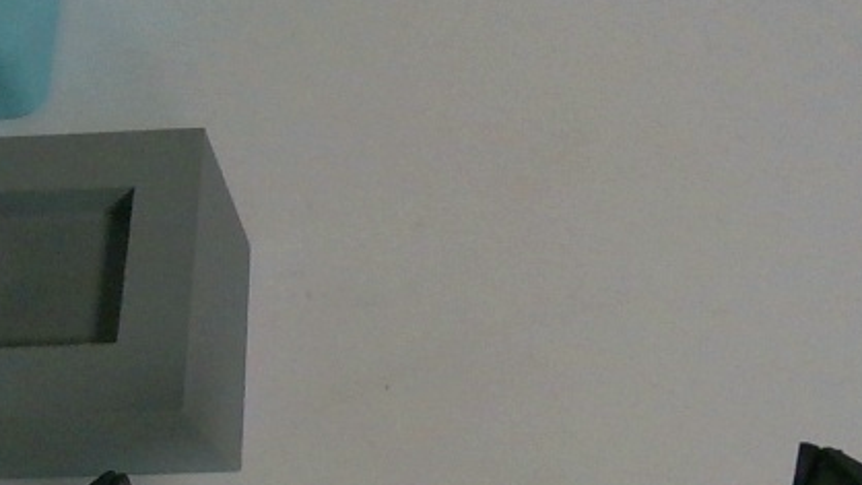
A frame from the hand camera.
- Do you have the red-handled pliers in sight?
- no
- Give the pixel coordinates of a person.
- person not found
- Locate the square-recess cube with one point.
- (64, 304)
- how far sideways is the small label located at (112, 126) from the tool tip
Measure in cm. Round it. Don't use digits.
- no small label visible
